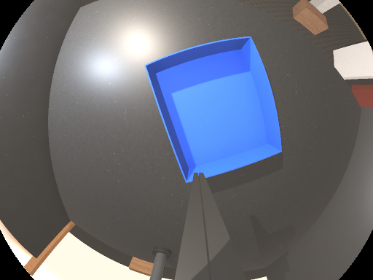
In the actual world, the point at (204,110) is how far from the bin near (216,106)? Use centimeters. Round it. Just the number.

3

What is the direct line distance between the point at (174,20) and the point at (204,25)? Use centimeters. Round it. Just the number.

7

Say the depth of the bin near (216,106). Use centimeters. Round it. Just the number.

25

